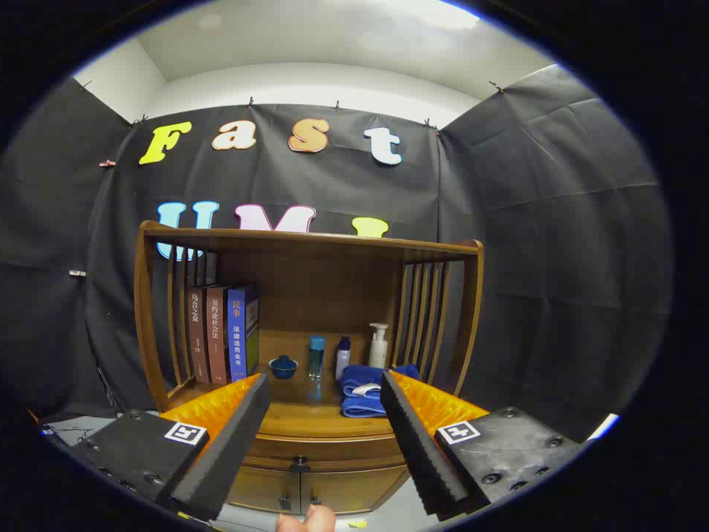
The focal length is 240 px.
quick q: the small blue bowl at column 283, row 366 under 40 cm from the cam? Write 1 for yes and 0 for no. Answer: 0
Depth reading at the folded blue towel at column 366, row 394 in cm? Answer: Looks like 39.3 cm.
Compute the depth of the countertop at column 298, row 417 in camera coordinates. (in cm) Answer: I'd say 36.5 cm.
What distance is the pump bottle at column 377, row 345 from the camera at in cm? Answer: I'd estimate 58.1 cm.
Tell me the distance between the small blue bowl at column 283, row 366 and the folded blue towel at column 366, row 394. (in cm) Answer: roughly 23.8 cm
Calculate the distance from the white bottle at column 343, row 358 to the pump bottle at column 377, row 345. (in cm) Answer: About 9.2 cm, straight-line.
